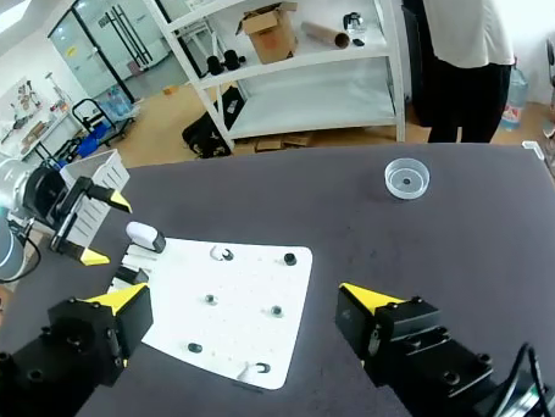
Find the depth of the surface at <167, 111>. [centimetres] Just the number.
278.2
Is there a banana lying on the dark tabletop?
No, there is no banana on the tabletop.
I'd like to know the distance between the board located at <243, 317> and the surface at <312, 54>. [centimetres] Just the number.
123.0
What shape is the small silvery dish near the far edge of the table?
The small dish is round.
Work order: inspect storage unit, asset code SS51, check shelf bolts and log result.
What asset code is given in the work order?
SS51
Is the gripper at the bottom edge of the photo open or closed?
Wide open
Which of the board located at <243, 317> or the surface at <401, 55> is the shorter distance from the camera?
board located at <243, 317>
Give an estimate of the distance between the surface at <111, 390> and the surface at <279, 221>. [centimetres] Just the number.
33.9
